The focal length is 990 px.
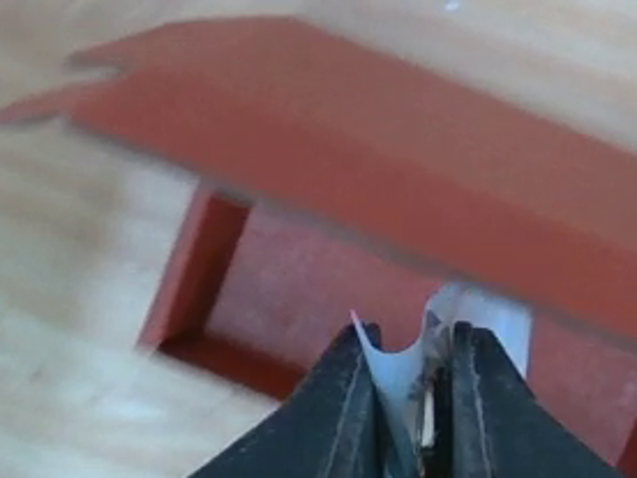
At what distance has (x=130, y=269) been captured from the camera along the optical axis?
25.6cm

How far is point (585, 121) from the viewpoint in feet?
0.784

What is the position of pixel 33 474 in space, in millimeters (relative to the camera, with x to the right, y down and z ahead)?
(-73, 61, 263)

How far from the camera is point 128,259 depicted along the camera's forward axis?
256mm

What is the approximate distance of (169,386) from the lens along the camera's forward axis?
257 mm

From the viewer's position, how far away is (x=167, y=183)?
9.96 inches

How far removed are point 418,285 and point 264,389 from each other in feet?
0.150

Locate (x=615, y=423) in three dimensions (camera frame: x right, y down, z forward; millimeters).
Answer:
(75, 46, 243)

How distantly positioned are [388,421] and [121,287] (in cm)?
14.7

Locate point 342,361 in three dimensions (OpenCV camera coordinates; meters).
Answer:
(0.003, 0.016, 0.128)

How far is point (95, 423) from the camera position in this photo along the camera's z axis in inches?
10.22

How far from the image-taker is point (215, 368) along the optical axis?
0.811 ft

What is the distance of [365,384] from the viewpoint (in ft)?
0.397

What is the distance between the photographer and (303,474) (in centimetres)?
9.1

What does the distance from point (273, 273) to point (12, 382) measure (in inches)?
2.88
